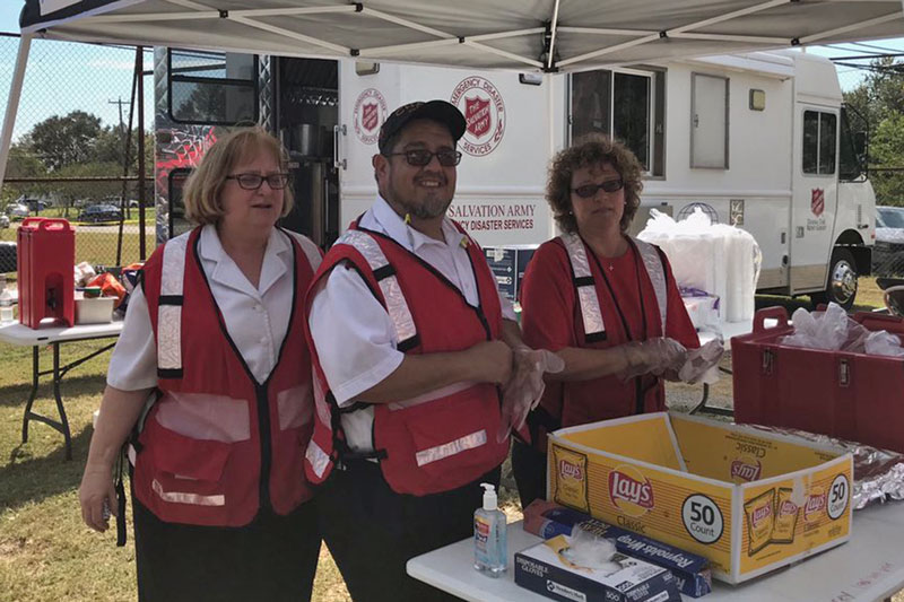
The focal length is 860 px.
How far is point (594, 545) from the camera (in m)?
1.621
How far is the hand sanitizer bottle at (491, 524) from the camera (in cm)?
170.5
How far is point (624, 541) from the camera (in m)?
1.684
